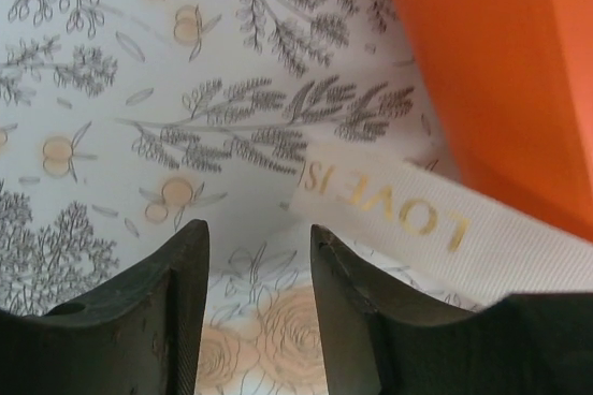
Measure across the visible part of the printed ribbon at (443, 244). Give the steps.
True span ≈ 2.5 cm
Endpoints: (429, 276), (468, 189)
Apparent span = √((468 - 429)² + (276 - 189)²) = 95 px
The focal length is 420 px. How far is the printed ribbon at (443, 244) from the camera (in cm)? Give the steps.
Depth = focal length × true span / apparent span = 420 × 2.5 / 95 = 11.1 cm
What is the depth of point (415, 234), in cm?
11.6
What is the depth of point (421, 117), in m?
0.161
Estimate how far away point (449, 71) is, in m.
0.128
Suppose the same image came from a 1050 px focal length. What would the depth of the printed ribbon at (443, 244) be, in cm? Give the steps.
Depth = focal length × true span / apparent span = 1050 × 2.5 / 95 = 27.6 cm
